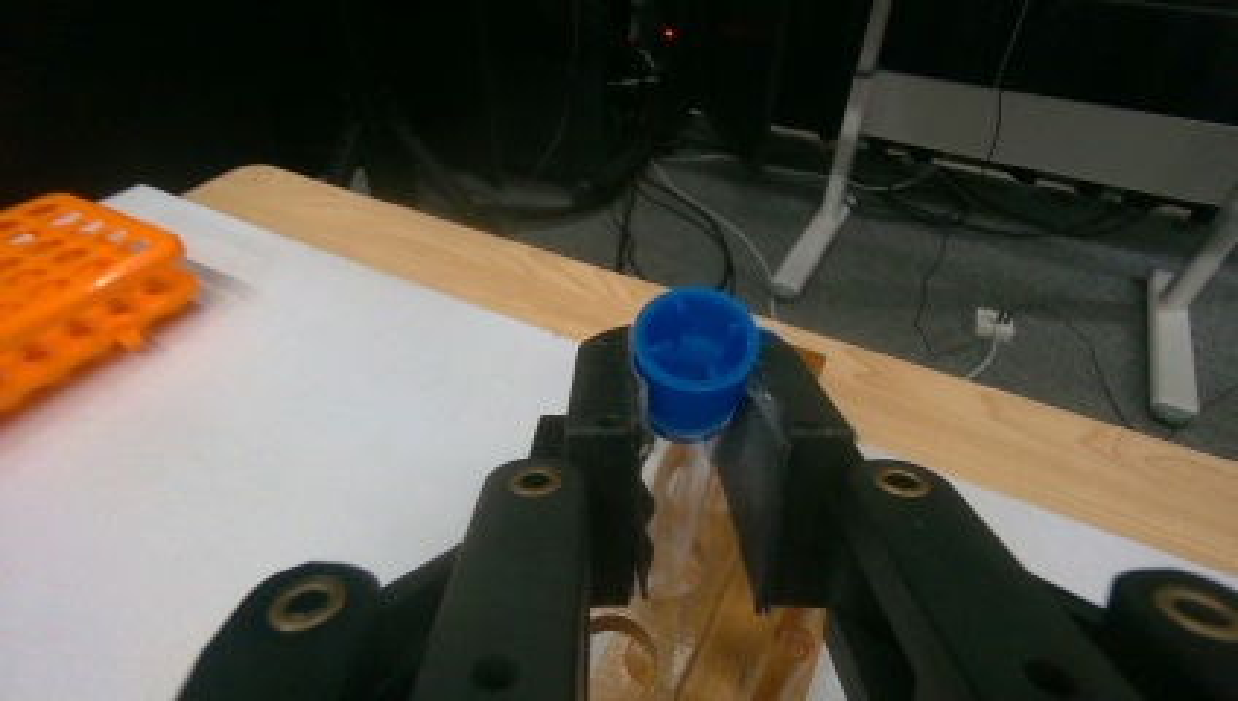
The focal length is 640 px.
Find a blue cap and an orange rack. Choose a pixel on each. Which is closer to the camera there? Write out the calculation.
Blue cap: at (693, 328), depth ≈ 9.0 cm
Orange rack: at (97, 281), depth ≈ 33.5 cm
Depths: 9.0 < 33.5
Closer to the camera: blue cap
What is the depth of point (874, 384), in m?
0.373
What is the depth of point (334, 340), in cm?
37.2
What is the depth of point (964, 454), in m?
0.334
